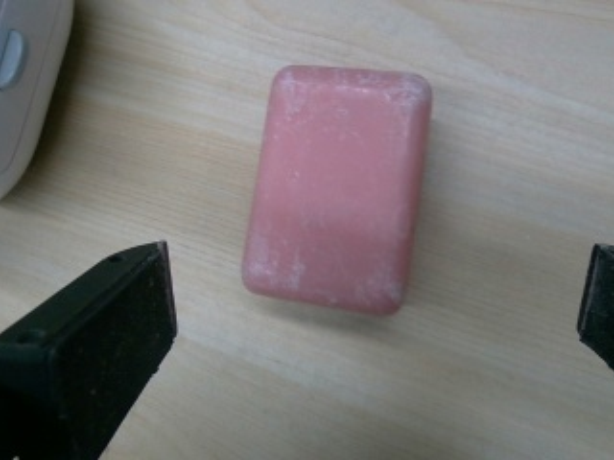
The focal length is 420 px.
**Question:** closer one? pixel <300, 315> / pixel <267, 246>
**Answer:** Pixel <267, 246>.

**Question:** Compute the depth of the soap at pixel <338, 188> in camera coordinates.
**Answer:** 12.9cm.

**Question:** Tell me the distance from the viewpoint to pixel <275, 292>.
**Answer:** 13.4cm.

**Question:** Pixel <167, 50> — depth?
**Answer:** 18.4cm.

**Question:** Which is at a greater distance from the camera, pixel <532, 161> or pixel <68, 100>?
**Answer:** Pixel <68, 100>.

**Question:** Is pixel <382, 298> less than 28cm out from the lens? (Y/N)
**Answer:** Y.

